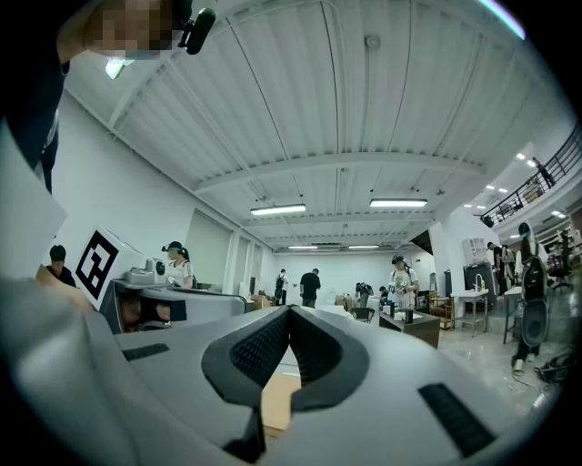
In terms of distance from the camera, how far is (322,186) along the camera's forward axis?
240.3 centimetres

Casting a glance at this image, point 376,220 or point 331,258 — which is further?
point 331,258

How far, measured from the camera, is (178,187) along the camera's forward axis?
2097 mm

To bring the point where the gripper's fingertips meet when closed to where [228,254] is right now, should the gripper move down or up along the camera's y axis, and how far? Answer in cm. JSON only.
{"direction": "down", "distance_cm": 48.2}

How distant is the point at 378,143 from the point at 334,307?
3.52 m

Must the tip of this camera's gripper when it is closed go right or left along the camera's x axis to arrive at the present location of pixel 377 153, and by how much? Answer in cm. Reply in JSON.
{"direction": "right", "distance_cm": 121.2}

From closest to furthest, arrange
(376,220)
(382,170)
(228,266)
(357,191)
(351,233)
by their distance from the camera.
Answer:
(382,170) < (357,191) < (376,220) < (228,266) < (351,233)

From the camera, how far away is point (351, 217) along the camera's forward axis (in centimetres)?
328.5

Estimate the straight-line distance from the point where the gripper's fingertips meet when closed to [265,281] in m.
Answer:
5.47

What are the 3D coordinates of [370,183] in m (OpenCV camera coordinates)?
(1.445, -0.944, 2.174)

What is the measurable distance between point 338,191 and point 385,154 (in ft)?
3.63

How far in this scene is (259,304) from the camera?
12.369 ft

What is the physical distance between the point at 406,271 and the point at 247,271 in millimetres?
4241

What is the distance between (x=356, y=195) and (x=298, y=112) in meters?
1.93

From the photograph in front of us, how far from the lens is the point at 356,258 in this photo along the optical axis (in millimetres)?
4873

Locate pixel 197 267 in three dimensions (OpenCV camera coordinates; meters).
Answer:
(-2.049, 0.698, 2.620)

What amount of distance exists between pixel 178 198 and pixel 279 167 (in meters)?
2.01

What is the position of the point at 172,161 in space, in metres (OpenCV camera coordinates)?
(-2.038, -1.272, 1.725)

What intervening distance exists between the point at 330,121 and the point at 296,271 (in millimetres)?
4848

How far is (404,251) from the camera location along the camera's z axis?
4501 mm

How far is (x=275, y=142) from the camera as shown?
1.60m

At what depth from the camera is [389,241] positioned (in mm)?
4452

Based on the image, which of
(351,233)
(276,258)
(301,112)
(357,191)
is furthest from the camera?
(276,258)

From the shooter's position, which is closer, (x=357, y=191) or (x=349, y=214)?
(x=357, y=191)

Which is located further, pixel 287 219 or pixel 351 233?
pixel 351 233

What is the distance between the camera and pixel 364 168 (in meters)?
1.89

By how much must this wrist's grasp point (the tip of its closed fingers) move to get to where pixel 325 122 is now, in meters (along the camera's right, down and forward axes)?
(0.405, -1.368, 1.184)
